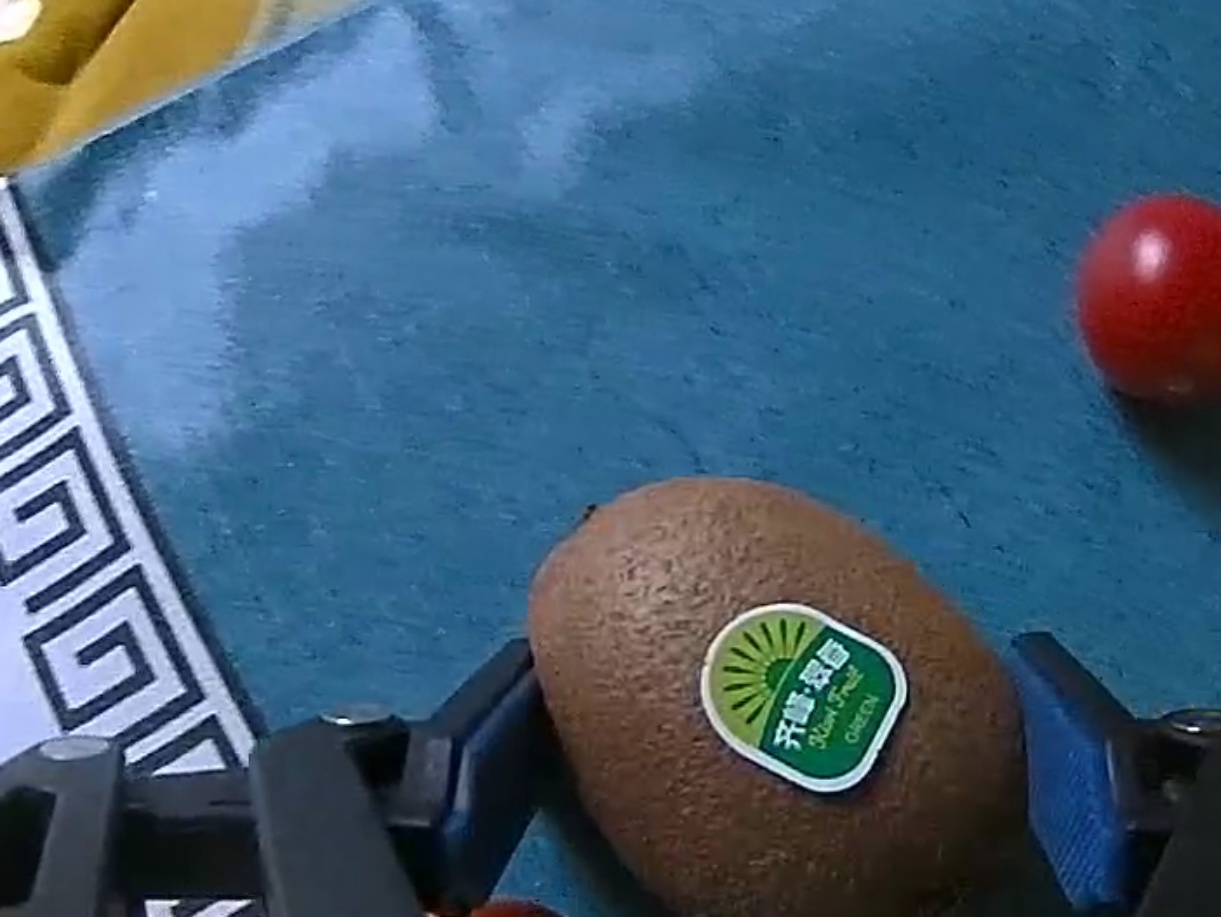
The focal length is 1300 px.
1. From the camera's view, a person staring at the kiwi hears 'look at the tomato located at (x=1176, y=293)'. Which way do they turn, right or left?
Right
2. If the kiwi slid into the tomato located at (x=1176, y=293), which way would the tomato located at (x=1176, y=293) get knocked from the camera's view, left or right?
Right
